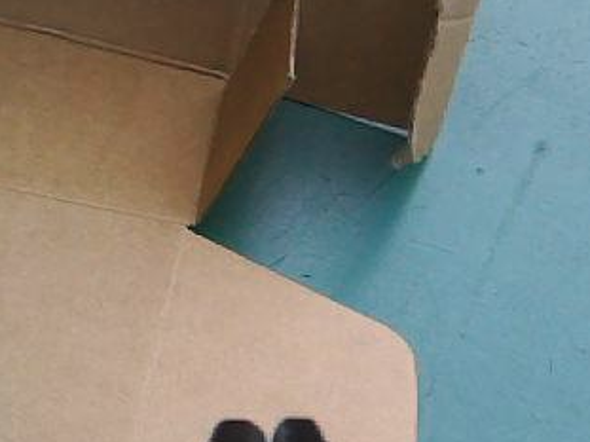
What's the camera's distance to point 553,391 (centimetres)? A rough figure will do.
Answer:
37 centimetres
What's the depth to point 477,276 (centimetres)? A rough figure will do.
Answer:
40 centimetres
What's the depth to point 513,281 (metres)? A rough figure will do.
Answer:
0.40 metres
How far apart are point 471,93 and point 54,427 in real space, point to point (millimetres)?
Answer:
268 millimetres
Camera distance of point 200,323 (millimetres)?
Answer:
356 millimetres
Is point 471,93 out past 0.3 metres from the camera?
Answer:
yep
